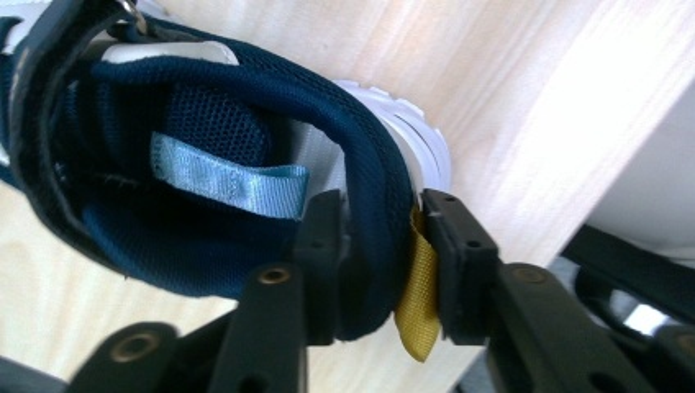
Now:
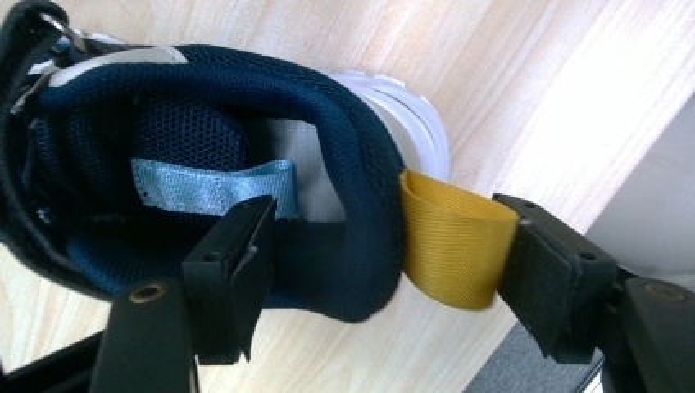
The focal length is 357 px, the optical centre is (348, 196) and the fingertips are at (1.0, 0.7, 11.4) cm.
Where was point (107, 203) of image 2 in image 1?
[118, 167]
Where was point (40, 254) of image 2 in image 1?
[58, 215]
